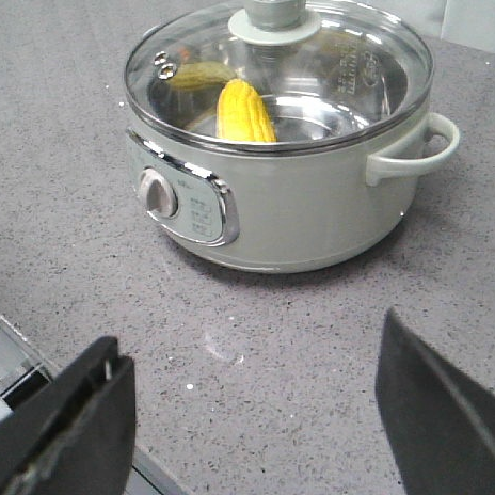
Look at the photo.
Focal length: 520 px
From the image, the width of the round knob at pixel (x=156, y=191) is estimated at 1.6 inches.
